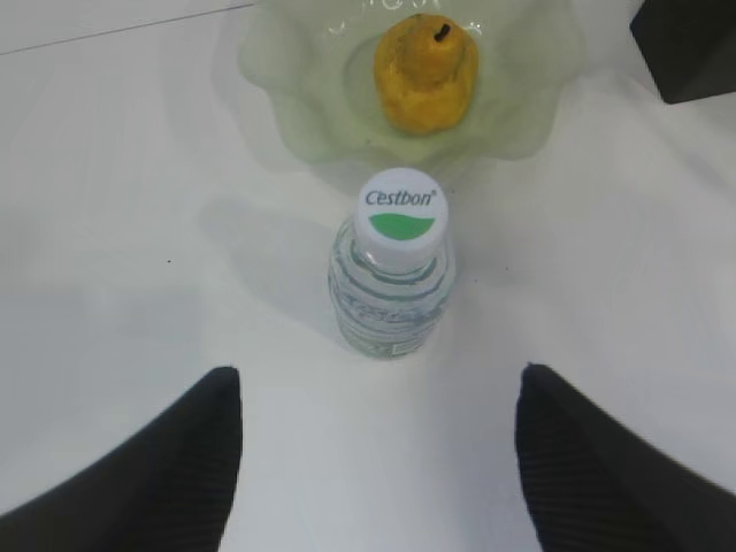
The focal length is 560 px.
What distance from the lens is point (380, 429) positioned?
33.4 cm

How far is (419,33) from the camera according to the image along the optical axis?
0.328 m

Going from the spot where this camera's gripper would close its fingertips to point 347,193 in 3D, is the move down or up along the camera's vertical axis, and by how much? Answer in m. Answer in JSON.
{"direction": "up", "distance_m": 0.075}

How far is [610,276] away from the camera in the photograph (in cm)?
36.5

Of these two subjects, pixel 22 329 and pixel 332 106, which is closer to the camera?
pixel 22 329

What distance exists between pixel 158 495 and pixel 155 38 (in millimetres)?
417

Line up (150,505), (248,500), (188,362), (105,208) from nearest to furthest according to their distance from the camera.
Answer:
(150,505), (248,500), (188,362), (105,208)

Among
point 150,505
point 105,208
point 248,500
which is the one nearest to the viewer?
point 150,505

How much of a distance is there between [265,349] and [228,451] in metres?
0.245

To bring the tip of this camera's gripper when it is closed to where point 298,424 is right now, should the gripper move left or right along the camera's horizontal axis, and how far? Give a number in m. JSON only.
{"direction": "left", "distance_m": 0.044}

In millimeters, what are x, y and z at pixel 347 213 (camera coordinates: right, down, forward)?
(-14, -30, 379)

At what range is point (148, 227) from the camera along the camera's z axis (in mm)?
375

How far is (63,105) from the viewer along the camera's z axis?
15.92 inches

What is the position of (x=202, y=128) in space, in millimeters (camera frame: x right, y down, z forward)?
(-116, -91, 399)

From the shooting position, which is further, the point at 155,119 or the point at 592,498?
the point at 155,119

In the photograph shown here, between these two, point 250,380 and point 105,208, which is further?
point 105,208

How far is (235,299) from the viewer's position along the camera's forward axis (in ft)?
1.180

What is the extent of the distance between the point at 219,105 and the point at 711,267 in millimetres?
348

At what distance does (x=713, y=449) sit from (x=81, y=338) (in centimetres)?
38.3

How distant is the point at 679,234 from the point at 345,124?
0.770 ft

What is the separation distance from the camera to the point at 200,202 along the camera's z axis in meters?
0.381

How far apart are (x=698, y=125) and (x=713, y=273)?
10.8 centimetres

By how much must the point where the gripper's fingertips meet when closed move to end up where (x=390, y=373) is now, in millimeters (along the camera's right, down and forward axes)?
(11, 38, 224)

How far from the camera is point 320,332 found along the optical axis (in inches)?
13.89

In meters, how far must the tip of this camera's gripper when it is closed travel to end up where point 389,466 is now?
0.226

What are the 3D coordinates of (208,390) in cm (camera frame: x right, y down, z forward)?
(-2.9, 2.4, 10.4)

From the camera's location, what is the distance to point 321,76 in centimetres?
40.8
